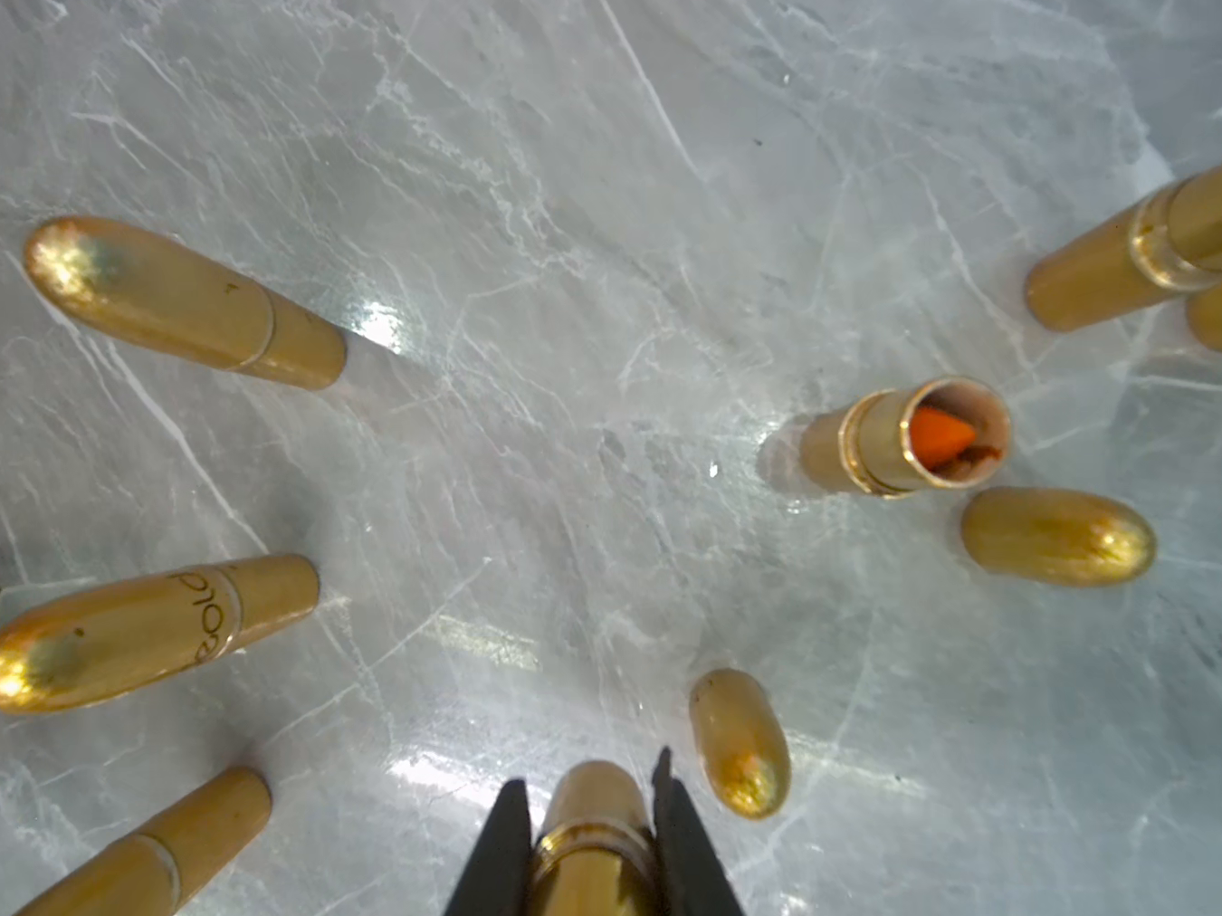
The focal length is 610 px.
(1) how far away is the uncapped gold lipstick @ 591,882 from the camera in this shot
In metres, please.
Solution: 0.071
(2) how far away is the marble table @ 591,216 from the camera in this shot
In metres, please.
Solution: 0.158
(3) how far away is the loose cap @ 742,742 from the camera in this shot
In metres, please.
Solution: 0.120
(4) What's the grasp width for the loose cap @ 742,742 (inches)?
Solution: 0.7
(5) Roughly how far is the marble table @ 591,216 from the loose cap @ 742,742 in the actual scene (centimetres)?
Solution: 12.1
